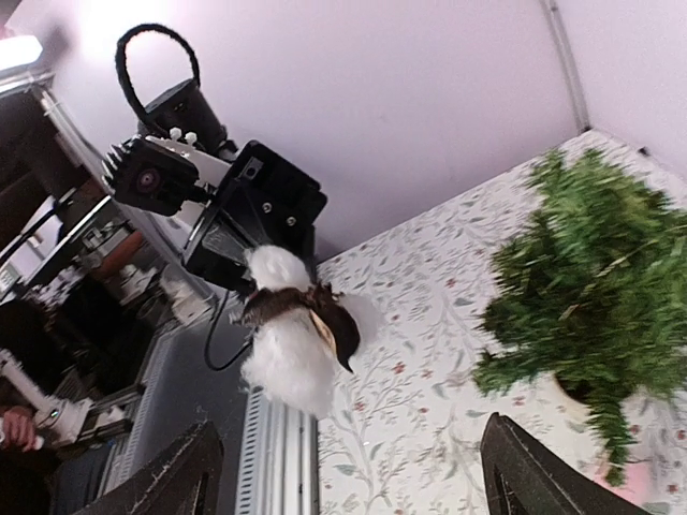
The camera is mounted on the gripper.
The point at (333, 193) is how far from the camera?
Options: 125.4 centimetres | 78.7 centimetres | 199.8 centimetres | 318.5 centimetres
78.7 centimetres
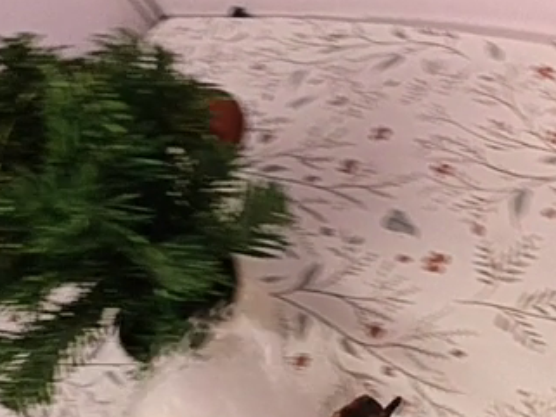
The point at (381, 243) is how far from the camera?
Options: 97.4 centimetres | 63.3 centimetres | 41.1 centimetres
41.1 centimetres
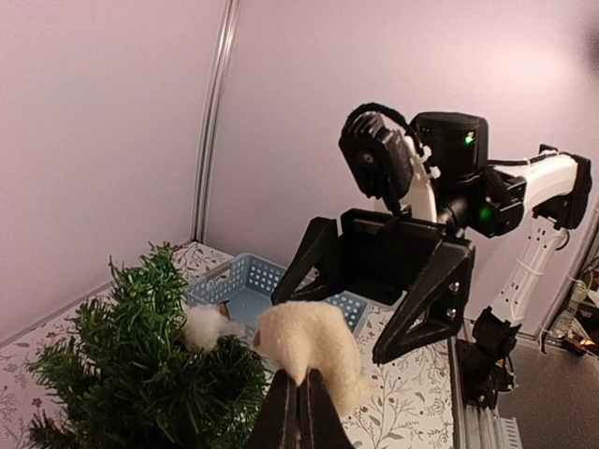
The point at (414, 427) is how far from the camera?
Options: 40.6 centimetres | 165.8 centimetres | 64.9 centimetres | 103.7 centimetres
40.6 centimetres
